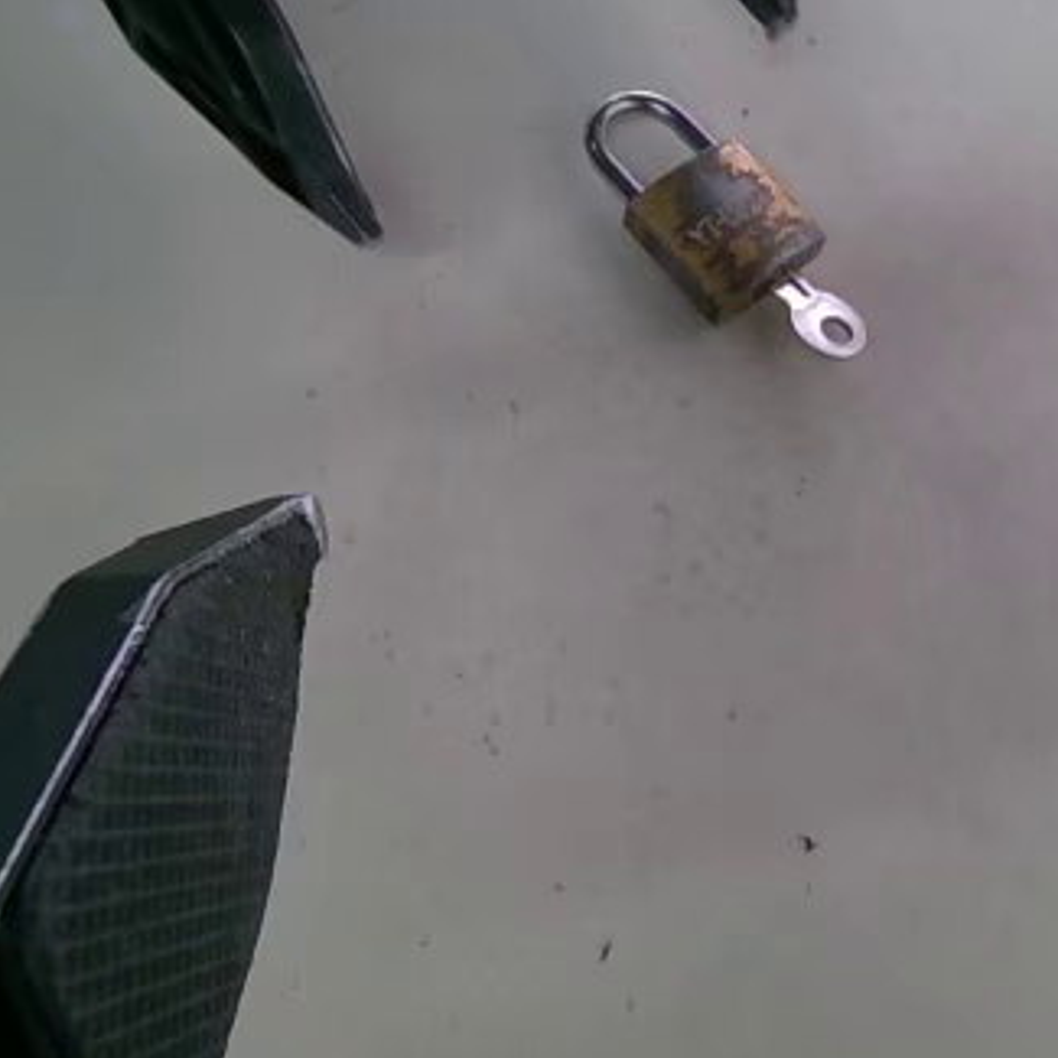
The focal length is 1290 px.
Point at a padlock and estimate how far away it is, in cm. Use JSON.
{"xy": [724, 229], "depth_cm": 20.0}
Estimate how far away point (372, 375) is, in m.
0.189
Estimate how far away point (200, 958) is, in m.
0.074
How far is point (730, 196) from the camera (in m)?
0.202
